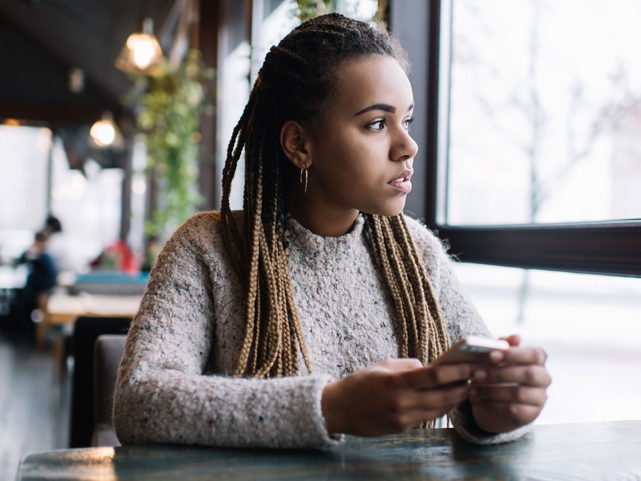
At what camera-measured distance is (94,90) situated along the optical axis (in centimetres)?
913

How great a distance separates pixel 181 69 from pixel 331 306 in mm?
4032

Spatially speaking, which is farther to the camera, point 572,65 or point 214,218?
point 572,65

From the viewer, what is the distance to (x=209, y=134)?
5.18m

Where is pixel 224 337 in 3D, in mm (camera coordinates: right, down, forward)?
(-168, 170, 1094)

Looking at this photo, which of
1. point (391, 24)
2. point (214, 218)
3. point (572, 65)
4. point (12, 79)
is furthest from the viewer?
point (12, 79)

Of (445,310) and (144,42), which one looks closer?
(445,310)

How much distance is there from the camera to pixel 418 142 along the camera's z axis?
209cm

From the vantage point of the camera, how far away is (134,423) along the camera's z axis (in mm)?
850

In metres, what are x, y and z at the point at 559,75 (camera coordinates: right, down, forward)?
(0.59, -0.41, 1.58)

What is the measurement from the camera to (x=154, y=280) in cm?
106

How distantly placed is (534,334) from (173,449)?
127 cm

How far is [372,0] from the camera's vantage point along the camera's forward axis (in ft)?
6.95

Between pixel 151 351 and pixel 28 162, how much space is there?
8.97 m

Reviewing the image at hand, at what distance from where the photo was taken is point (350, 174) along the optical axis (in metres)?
1.07

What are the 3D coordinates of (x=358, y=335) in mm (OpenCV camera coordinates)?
(69, 172, 1148)

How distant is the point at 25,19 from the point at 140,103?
5.55 feet

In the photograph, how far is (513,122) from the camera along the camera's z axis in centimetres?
178

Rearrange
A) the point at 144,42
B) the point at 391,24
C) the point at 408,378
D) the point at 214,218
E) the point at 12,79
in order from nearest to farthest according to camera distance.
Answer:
the point at 408,378 < the point at 214,218 < the point at 391,24 < the point at 144,42 < the point at 12,79

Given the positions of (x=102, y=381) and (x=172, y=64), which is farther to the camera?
(x=172, y=64)

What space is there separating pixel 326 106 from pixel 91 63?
8.01 m

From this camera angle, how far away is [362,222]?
1.22 metres

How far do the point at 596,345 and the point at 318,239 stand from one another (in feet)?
2.66
